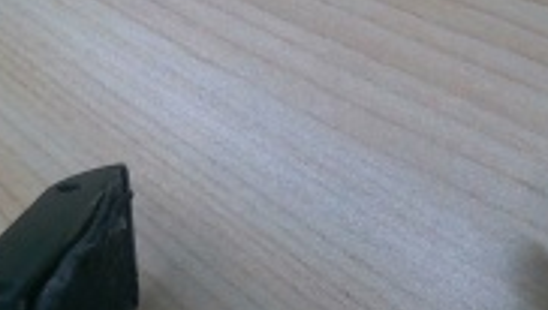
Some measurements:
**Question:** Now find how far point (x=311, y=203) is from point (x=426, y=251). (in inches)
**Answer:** 0.8 in.

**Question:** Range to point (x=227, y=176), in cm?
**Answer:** 11.9 cm.

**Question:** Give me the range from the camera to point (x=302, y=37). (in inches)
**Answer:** 5.3 in.

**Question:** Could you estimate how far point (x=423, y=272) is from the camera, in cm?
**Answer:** 10.8 cm.

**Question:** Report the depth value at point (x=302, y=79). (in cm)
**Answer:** 12.9 cm.

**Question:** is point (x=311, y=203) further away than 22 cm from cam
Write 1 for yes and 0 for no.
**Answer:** 0

